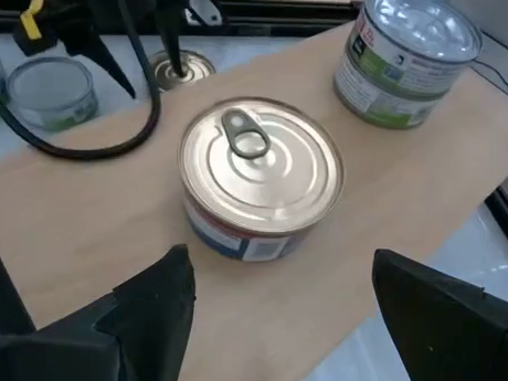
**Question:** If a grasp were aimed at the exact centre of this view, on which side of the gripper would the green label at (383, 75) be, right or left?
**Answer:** right

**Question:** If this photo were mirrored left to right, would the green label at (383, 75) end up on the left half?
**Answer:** yes

